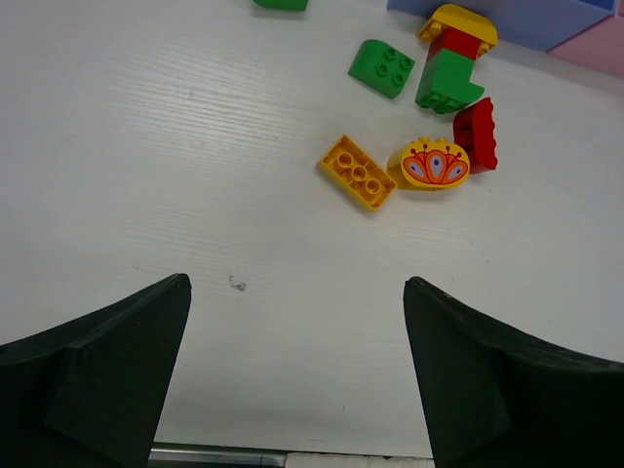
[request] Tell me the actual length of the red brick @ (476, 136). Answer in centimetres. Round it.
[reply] 6
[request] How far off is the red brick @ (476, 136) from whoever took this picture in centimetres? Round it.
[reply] 32
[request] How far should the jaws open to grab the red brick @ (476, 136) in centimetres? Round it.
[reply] 3
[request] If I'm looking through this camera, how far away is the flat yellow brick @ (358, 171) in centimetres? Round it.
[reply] 32
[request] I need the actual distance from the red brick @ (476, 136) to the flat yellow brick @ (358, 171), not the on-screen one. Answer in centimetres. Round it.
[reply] 11
